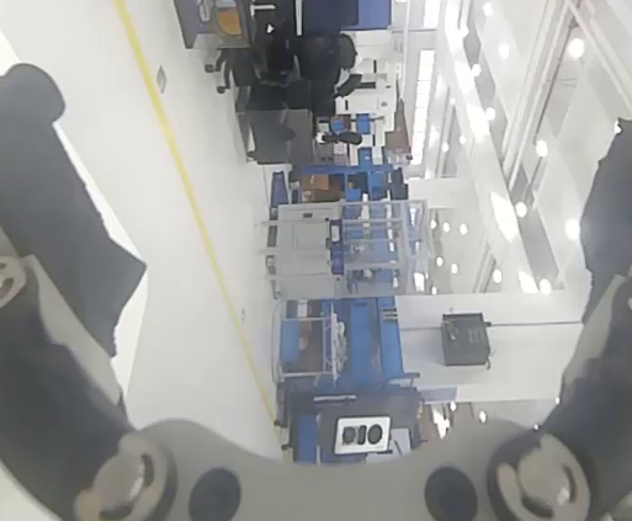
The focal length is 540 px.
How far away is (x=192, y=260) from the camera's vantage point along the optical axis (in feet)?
11.850

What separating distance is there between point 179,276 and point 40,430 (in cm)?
337.0

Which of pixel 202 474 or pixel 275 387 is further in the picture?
pixel 275 387

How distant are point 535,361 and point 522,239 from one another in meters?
1.493

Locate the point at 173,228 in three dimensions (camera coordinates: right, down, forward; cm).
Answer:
(-79.2, -22.0, 319.4)

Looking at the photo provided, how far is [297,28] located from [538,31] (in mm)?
3986

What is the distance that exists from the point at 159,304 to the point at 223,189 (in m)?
1.420

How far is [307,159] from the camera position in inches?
204.09

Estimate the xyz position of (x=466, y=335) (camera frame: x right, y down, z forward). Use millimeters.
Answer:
(1767, 764, 6760)

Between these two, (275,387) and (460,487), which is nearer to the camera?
(460,487)

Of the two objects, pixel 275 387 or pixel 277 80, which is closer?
pixel 277 80

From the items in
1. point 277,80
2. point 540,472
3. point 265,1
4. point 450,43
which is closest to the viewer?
point 540,472

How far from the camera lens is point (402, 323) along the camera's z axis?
7026 millimetres

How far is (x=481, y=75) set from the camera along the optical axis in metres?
6.726

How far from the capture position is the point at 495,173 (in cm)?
712.7

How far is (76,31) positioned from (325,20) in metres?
2.390

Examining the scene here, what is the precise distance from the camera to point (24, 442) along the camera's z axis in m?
0.075

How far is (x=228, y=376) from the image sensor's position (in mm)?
4593

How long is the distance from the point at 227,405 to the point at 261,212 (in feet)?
6.408

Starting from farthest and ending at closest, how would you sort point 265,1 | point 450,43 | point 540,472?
1. point 450,43
2. point 265,1
3. point 540,472

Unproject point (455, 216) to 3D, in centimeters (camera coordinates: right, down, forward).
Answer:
(190.0, -65.8, 744.1)

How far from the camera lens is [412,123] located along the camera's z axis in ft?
22.824

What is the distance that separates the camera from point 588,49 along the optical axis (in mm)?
5702
